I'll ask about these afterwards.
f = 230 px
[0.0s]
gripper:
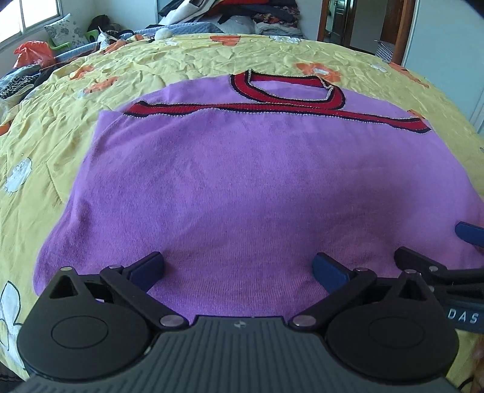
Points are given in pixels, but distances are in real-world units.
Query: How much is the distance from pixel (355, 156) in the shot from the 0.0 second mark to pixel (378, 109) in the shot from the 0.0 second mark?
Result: Just about 6.4 inches.
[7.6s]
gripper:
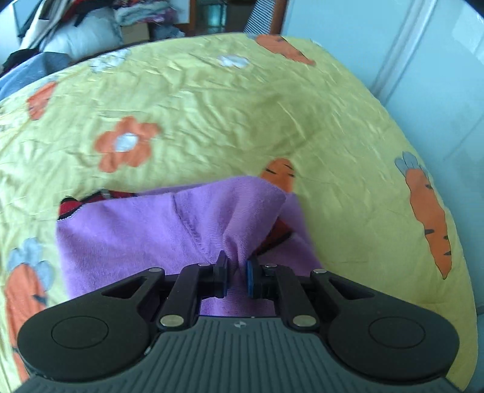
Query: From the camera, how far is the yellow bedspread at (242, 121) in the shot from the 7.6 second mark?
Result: Maybe 12.0 inches.
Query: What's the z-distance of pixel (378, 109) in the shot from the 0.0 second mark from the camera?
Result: The camera is 10.9 inches from pixel (378, 109) in the shot from the 0.0 second mark.
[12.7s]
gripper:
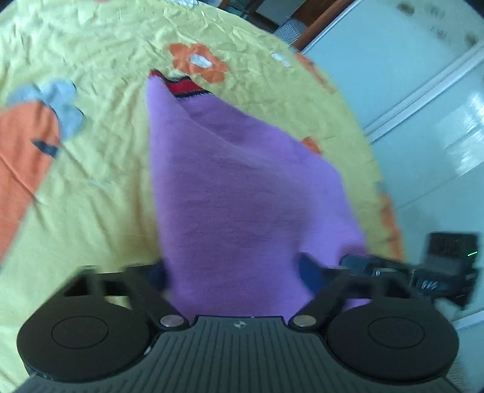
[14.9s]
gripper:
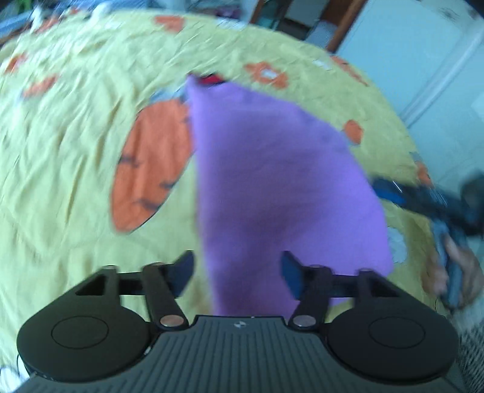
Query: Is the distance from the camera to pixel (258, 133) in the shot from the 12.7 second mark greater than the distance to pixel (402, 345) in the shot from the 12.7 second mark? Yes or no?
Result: yes
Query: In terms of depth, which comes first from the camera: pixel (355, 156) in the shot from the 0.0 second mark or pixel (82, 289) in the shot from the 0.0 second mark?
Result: pixel (82, 289) in the shot from the 0.0 second mark
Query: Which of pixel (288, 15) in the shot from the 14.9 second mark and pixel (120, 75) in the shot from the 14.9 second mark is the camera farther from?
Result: Pixel (288, 15) in the shot from the 14.9 second mark is further away.
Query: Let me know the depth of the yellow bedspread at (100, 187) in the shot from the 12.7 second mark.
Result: About 5.3 inches from the camera.
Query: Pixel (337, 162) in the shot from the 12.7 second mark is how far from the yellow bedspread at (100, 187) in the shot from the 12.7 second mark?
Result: Estimated: 13.0 inches.
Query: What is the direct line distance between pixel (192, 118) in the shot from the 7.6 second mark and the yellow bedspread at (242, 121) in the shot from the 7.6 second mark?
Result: Just about 2.8 inches.
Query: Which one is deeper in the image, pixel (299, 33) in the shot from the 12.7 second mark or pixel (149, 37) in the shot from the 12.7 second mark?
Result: I think pixel (299, 33) in the shot from the 12.7 second mark.
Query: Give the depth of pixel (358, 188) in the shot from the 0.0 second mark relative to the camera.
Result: 6.9 inches from the camera.
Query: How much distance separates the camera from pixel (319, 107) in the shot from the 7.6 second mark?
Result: Depth: 13.3 inches.
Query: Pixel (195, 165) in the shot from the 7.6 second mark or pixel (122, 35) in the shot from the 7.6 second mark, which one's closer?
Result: Should be pixel (195, 165) in the shot from the 7.6 second mark.
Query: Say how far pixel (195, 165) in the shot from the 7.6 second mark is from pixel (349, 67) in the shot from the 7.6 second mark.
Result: About 31.9 inches, straight-line.
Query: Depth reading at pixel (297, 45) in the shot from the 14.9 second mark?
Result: Close to 22.4 inches.
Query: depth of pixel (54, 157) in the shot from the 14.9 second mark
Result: 7.5 inches from the camera.
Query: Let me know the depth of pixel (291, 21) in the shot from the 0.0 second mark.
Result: Estimated at 58.2 inches.
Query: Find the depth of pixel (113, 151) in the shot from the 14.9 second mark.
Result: The camera is 8.7 inches from pixel (113, 151) in the shot from the 14.9 second mark.
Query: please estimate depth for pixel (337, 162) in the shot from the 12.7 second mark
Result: Maybe 13.3 inches.
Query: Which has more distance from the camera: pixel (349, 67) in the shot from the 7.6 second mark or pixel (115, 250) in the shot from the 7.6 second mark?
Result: Pixel (349, 67) in the shot from the 7.6 second mark is deeper.
